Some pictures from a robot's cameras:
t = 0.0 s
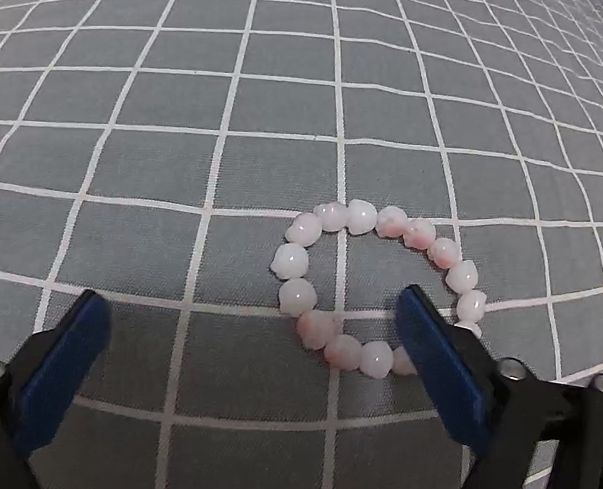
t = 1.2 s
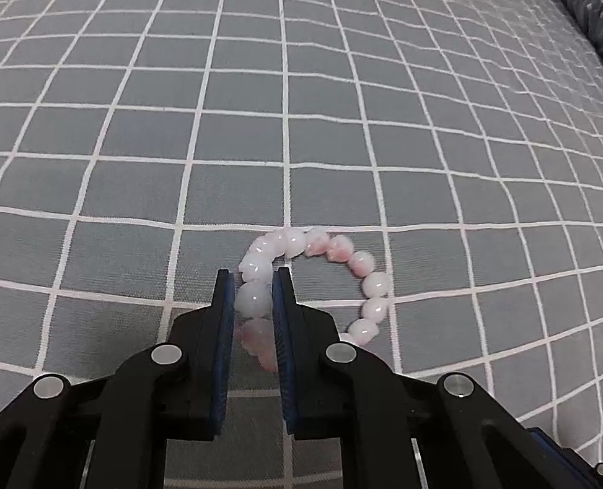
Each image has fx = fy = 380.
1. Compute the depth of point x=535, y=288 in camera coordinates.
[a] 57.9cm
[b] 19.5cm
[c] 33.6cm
b
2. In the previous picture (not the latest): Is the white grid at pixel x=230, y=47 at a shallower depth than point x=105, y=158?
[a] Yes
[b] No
b
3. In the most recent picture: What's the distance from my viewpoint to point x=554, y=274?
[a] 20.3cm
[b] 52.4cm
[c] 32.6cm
a
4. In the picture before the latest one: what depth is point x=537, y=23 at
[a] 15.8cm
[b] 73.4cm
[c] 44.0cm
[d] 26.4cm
d
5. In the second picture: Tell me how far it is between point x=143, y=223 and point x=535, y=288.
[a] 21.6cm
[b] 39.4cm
a
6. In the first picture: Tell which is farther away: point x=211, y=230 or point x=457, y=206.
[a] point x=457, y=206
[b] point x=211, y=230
a
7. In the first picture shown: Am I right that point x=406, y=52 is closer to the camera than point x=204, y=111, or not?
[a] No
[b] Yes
a
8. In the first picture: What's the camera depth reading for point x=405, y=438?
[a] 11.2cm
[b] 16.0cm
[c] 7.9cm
a
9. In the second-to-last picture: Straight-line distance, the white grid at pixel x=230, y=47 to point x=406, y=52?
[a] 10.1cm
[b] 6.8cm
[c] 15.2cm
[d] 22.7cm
a
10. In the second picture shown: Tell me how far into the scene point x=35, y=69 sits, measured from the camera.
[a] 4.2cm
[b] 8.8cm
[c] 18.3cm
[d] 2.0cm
c
